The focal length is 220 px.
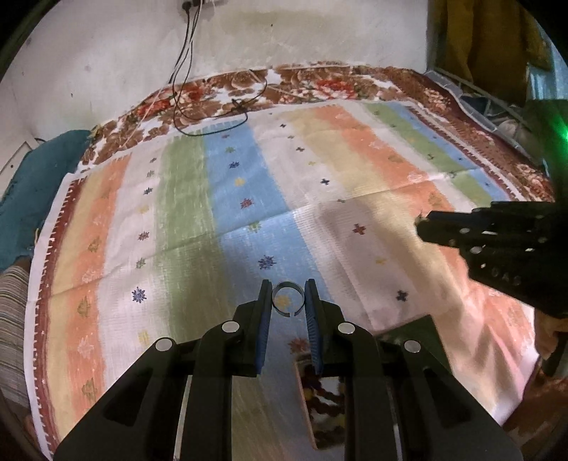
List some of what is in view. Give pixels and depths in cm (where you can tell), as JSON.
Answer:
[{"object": "black cable", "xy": [238, 105]}, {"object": "jewelry box", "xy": [321, 401], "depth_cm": 17.7}, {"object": "thin silver open ring", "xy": [288, 299]}, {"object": "striped bedspread", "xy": [199, 220], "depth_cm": 33.1}]

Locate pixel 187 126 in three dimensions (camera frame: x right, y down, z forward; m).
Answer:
(-0.300, -0.320, 0.544)

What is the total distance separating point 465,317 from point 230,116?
2.372 feet

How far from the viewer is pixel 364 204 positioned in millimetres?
341

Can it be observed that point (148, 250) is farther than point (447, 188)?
No

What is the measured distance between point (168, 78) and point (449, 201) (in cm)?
99.4

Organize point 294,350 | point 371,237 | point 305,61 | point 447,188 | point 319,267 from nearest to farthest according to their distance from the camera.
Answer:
point 294,350
point 319,267
point 371,237
point 447,188
point 305,61

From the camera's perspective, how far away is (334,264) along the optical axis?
0.281 metres

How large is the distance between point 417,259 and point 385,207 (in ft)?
0.339

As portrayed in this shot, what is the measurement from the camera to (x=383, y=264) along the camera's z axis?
0.905ft

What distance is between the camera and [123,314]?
227 millimetres

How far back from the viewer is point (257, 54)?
646 mm

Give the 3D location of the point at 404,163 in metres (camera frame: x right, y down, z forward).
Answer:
(0.261, -0.158, 0.421)

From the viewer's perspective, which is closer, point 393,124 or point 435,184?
point 435,184

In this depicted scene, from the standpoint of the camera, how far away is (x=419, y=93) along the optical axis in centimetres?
71.8

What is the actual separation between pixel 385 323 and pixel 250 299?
16.8 centimetres

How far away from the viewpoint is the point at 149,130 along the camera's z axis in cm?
54.1

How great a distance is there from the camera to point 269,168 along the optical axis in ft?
1.329
